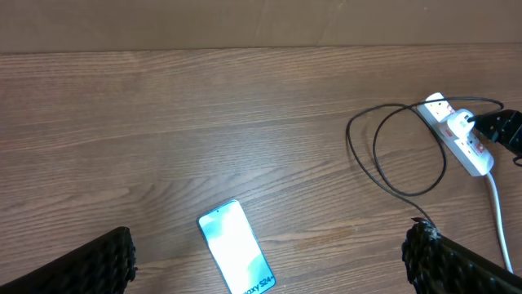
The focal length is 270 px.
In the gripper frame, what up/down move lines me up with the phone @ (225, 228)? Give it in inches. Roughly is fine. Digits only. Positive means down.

10

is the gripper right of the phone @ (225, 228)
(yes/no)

yes

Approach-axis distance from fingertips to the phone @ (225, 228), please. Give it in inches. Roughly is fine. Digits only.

11

